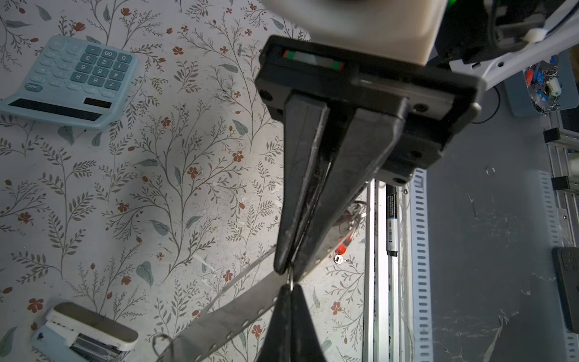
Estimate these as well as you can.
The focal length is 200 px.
> Estimate the distance from the fingertips to the calculator located at 73,88. (in m) Roughly is fine. Just the number.
0.41
